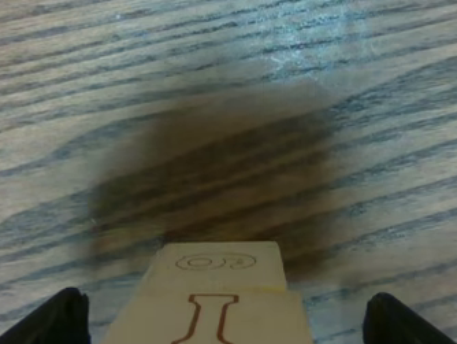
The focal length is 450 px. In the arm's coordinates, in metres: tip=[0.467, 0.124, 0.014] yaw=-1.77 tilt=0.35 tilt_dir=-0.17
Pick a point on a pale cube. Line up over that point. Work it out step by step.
Pale cube: at (207, 339)
Going straight down, the gripper lands at: (237, 281)
Error right in the picture: about -0.004 m
Error up in the picture: about 0.009 m (measured parallel to the ground, though from here the point appears below the landing spot)
Picture right, in the arm's axes = (cos(yaw), sin(yaw)) = (cos(-1.77), sin(-1.77)) = (-0.198, -0.980)
Picture up, in the arm's axes = (-sin(yaw), cos(yaw)) = (0.980, -0.198)
Move = error right * picture right + error up * picture up = -0.004 * (-0.198, -0.980) + 0.009 * (0.980, -0.198) = (0.010, 0.002) m
Target = tip + move = (0.467, 0.124) + (0.010, 0.002) = (0.477, 0.126) m
Length of the move = sqrt(0.010^2 + 0.002^2) = 0.010 m
Lined up to begin with (within 0.02 m)? 0.010 < 0.02, so yes
